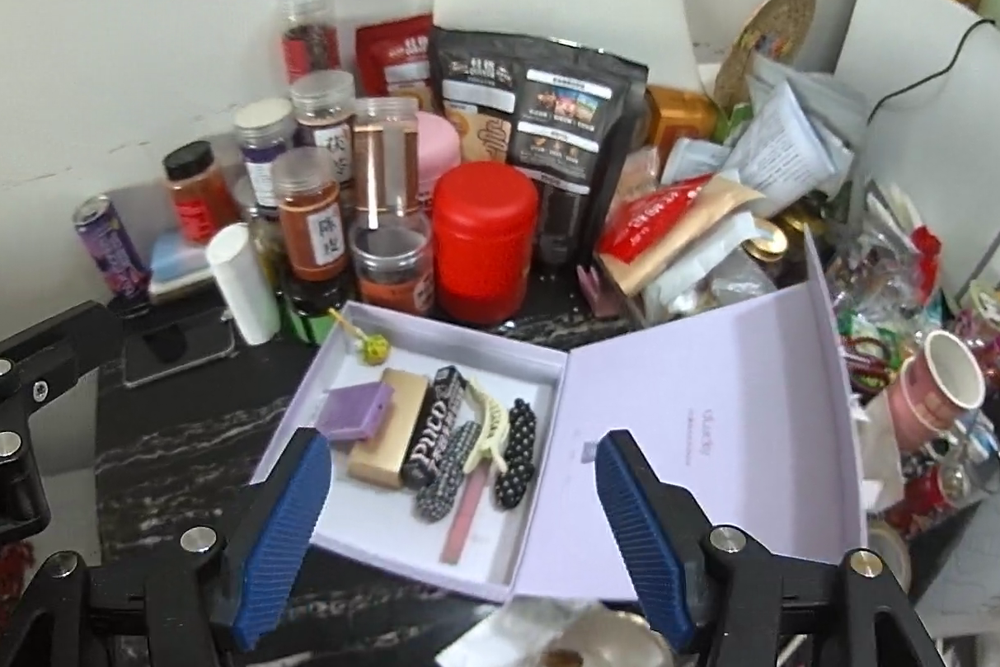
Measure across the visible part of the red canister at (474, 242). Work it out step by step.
Actual size ~ 9.5 cm
Opposite edges: (433, 240), (533, 246)
Size in the image = sqrt((533 - 433)**2 + (246 - 240)**2) = 100 px
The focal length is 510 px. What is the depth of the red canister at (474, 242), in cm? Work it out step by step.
Depth = focal length * actual size / size in the image = 510 * 9.5 / 100 = 48.5 cm
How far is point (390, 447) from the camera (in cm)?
41.0
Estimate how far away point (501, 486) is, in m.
0.409
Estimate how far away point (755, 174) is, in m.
0.503
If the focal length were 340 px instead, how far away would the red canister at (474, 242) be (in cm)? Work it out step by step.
Depth = focal length * actual size / size in the image = 340 * 9.5 / 100 = 32.3 cm
